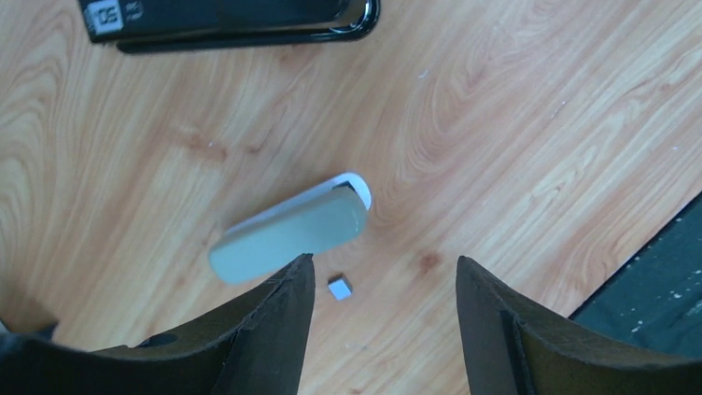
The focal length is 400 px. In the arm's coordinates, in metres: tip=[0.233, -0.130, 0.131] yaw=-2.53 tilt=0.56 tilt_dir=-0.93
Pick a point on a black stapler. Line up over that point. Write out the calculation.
Black stapler: pixel (154, 21)
Where the gripper would land: (389, 182)
Offset right in the picture ≈ -0.113 m
Offset up in the picture ≈ 0.090 m
Picture right, in the arm's axes = (cos(yaw), sin(yaw)) = (cos(-2.53), sin(-2.53)) = (-0.819, -0.574)
Picture up, in the arm's axes = (-sin(yaw), cos(yaw)) = (0.574, -0.819)
Move = offset right × picture right + offset up × picture up = -0.113 × (-0.819, -0.574) + 0.090 × (0.574, -0.819) = (0.144, -0.009) m
Goal = tip + move = (0.233, -0.130) + (0.144, -0.009) = (0.377, -0.139) m
Length of the move = √(0.144² + (-0.009)²) = 0.144 m
Lined up already (within 0.02 m)? 0.144 ≥ 0.02, so no
